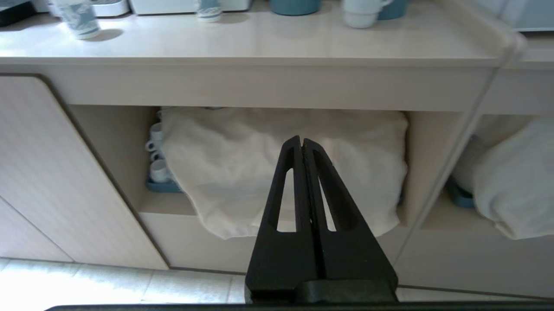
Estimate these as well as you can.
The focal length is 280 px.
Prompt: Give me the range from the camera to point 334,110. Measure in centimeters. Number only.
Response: 82.2

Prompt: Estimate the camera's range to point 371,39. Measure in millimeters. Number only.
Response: 517

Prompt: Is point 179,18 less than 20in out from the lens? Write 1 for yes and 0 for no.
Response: 0

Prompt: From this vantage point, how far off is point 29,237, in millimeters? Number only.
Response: 1021

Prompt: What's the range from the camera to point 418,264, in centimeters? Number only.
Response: 91.3

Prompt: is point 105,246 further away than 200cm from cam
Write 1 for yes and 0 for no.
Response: 0

